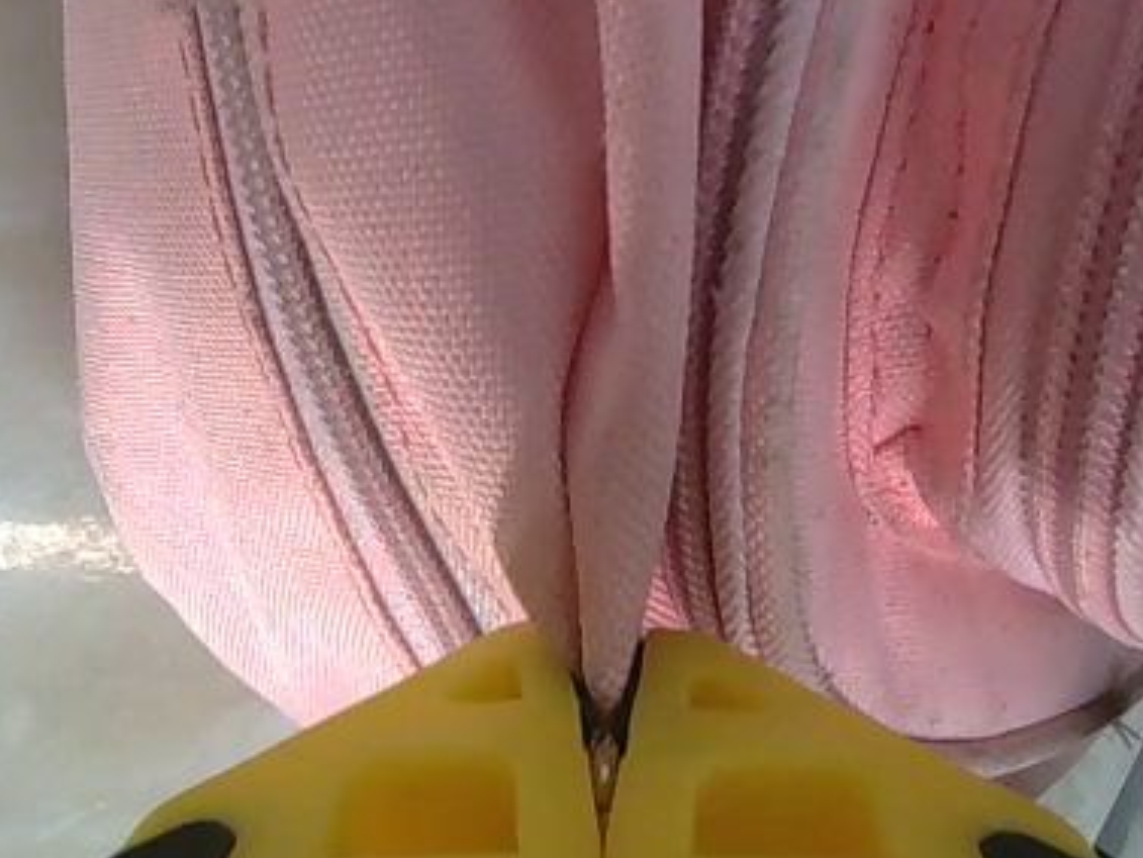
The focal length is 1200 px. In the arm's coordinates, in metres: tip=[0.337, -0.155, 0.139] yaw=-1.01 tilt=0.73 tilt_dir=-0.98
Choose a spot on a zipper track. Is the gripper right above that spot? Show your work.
Zipper track: pixel (365, 489)
Going straight down, the gripper lands at: (463, 578)
Offset right in the picture ≈ -0.005 m
Offset up in the picture ≈ 0.009 m
Picture right, in the arm's axes = (cos(yaw), sin(yaw)) = (cos(-1.01), sin(-1.01)) = (0.532, -0.847)
Picture up, in the arm's axes = (-sin(yaw), cos(yaw)) = (0.847, 0.532)
Move = offset right × picture right + offset up × picture up = -0.005 × (0.532, -0.847) + 0.009 × (0.847, 0.532) = (0.005, 0.009) m
Goal = tip + move = (0.337, -0.155) + (0.005, 0.009) = (0.342, -0.146) m
Distance to move = √(0.005² + 0.009²) = 0.010 m
Lined up (within 0.02 m)? 0.010 < 0.02, so yes
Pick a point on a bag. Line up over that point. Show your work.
Bag: pixel (729, 147)
Going straight down, the gripper lands at: (463, 578)
Offset right in the picture ≈ 0.018 m
Offset up in the picture ≈ 0.040 m
Picture right, in the arm's axes = (cos(yaw), sin(yaw)) = (cos(-1.01), sin(-1.01)) = (0.532, -0.847)
Picture up, in the arm's axes = (-sin(yaw), cos(yaw)) = (0.847, 0.532)
Move = offset right × picture right + offset up × picture up = 0.018 × (0.532, -0.847) + 0.040 × (0.847, 0.532) = (0.043, 0.006) m
Goal = tip + move = (0.337, -0.155) + (0.043, 0.006) = (0.380, -0.149) m
Distance to move = √(0.043² + 0.006²) = 0.043 m
Lined up already (within 0.02 m)? 0.043 ≥ 0.02, so no
